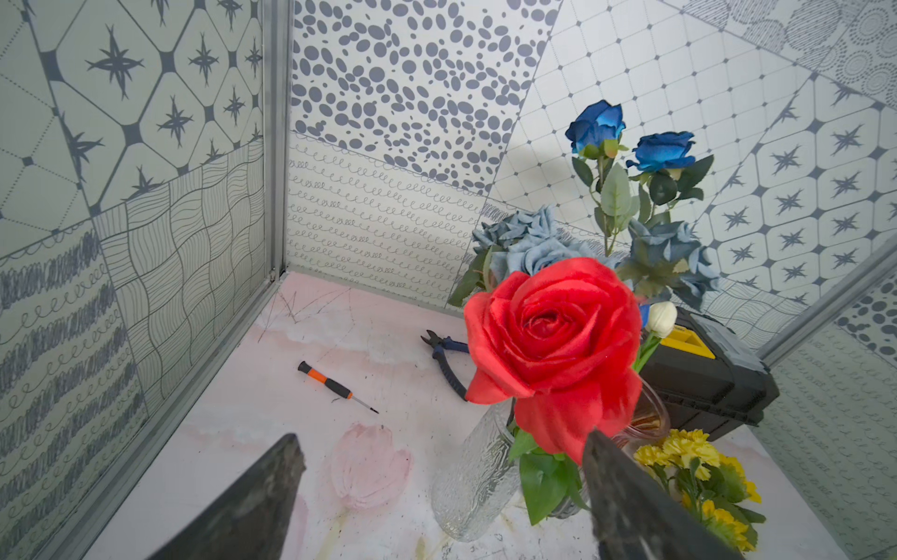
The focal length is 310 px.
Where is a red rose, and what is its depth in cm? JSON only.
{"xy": [556, 327], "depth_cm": 14.3}
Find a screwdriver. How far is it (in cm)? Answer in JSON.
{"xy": [306, 368], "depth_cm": 49.8}
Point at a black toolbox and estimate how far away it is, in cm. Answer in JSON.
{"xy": [717, 391], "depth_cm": 56.5}
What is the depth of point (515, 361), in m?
0.143
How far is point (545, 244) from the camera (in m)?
0.252
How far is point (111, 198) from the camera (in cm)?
29.5
